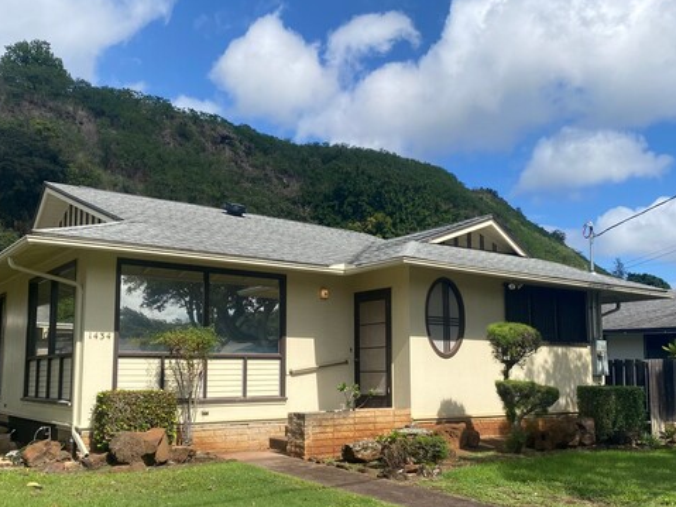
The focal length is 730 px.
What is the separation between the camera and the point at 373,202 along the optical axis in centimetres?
5112

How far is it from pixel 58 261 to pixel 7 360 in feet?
12.4

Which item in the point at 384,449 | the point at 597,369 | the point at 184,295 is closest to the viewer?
the point at 384,449

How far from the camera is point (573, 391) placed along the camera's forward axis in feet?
47.7

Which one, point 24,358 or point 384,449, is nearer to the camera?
point 384,449

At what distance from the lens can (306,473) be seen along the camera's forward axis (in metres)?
8.95

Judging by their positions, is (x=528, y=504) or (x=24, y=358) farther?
(x=24, y=358)

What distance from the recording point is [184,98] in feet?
213

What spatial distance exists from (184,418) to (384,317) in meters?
3.80

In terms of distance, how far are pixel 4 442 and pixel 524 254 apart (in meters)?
10.8

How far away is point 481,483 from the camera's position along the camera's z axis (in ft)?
27.7

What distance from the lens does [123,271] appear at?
1068 centimetres

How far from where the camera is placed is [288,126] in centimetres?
6144

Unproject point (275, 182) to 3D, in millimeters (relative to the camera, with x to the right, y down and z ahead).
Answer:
(-4959, -5649, 58723)

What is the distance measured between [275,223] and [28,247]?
6224 millimetres

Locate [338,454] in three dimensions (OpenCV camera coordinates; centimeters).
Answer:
(0, 284, 1040)

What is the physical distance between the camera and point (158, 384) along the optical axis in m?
10.7

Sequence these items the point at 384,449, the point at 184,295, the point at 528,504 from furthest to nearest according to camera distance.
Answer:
the point at 184,295, the point at 384,449, the point at 528,504

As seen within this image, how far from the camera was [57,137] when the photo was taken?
5502 centimetres

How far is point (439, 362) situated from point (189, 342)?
4.30 metres

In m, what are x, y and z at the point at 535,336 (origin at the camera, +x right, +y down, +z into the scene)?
(3.11, 1.31, 11.47)

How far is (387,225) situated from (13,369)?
1426 inches
